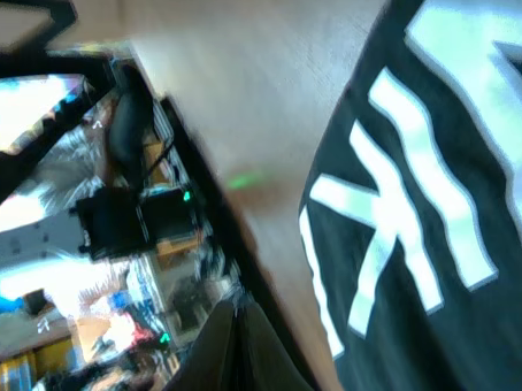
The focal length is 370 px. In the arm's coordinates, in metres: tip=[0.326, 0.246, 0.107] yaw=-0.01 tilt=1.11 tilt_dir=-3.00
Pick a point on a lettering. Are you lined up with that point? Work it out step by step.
Lettering: at (447, 196)
Where the gripper would land if lowered vertically: (468, 223)
Error right in the image ≈ -0.011 m
Error up in the image ≈ 0.005 m
Image right, in the arm's axes = (cos(yaw), sin(yaw)) = (cos(-0.01), sin(-0.01)) = (1.000, -0.010)
Image up, in the arm's axes = (-sin(yaw), cos(yaw)) = (0.010, 1.000)
Move = error right × image right + error up × image up = -0.011 × (1.000, -0.010) + 0.005 × (0.010, 1.000) = (-0.011, 0.005) m
Target = tip + move = (0.326, 0.246) + (-0.011, 0.005) = (0.315, 0.251) m
Distance to move = √((-0.011)² + 0.005²) = 0.012 m
Lined up (within 0.02 m)? 0.012 < 0.02, so yes
